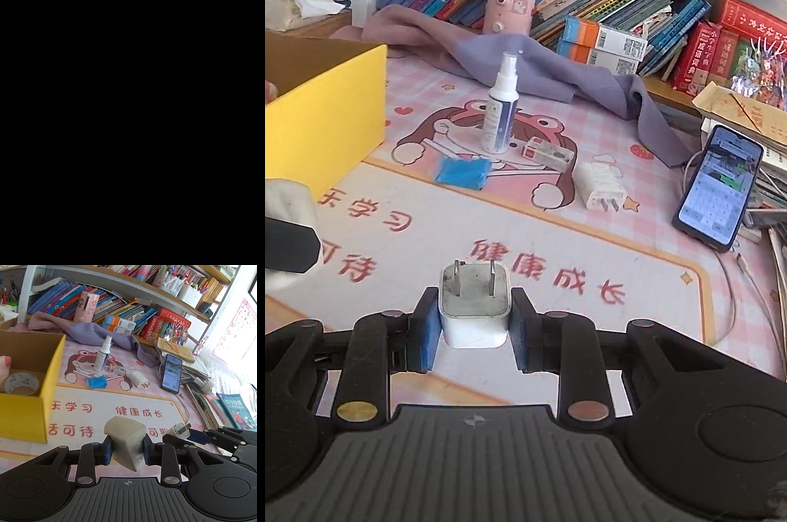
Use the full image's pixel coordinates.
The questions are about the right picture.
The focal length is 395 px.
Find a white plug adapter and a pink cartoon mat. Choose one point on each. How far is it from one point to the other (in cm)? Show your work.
White plug adapter: at (473, 309), depth ≈ 12.6 cm
Pink cartoon mat: at (643, 232), depth ≈ 37.7 cm
Gap across the image ≈ 17.6 cm
Depth gap = 37.7 - 12.6 = 25.1 cm
Total distance = √(gap across the image² + depth gap²) = √(17.6² + 25.1²) = 30.7 cm
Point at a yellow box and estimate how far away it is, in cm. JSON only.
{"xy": [295, 137], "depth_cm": 29.3}
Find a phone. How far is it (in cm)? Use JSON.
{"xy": [719, 185], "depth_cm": 38.8}
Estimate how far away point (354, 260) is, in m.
0.308
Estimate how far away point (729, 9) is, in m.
0.537
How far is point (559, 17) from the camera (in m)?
0.660
